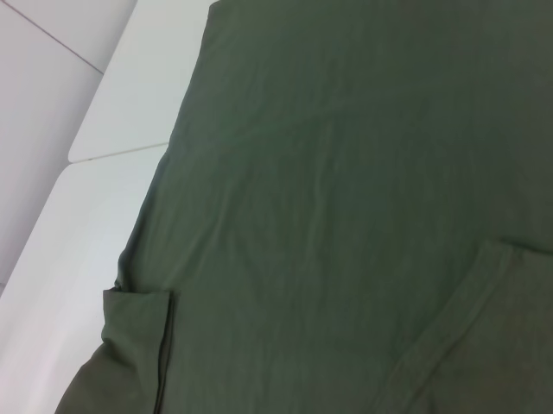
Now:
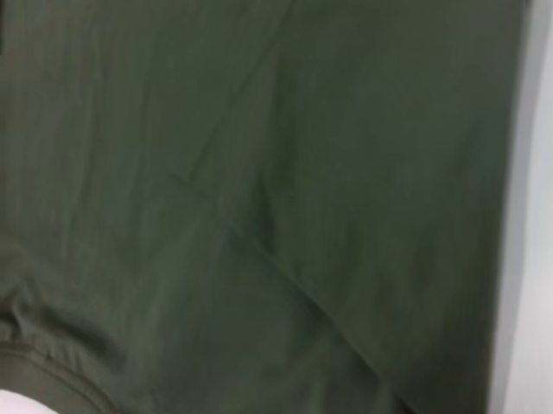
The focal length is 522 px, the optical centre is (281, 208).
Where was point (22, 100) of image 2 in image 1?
[191, 391]
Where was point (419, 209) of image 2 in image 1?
out of view
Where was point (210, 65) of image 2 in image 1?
[368, 393]
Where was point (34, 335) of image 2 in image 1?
out of view
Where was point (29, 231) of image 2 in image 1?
out of view
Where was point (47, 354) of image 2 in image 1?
out of view
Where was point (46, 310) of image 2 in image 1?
out of view
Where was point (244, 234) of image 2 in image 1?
out of view
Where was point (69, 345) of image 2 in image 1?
out of view
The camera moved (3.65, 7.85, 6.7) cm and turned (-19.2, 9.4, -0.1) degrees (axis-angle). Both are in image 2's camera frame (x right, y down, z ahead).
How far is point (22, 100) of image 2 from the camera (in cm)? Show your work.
Same point in image 1: (191, 391)
Lens distortion: small
With the camera's turn undone = (191, 391) rotated by (19.2, -9.4, 0.1) degrees = (107, 212)
Shift in y = 212 - 100 = 112 px
Pixels from centre = 212 - 208 = 4 px
Depth = (focal length * move down - pixels from centre * move ahead) / shift = (522 * 7.85 - 4 * 6.7) / 112 = (4097.7 - 26.8) / 112 = 4070.9 / 112 = 36.3 cm
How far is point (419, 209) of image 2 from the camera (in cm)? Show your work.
Same point in image 1: out of view, so can't triangulate
Estimated depth: about 21.4 cm
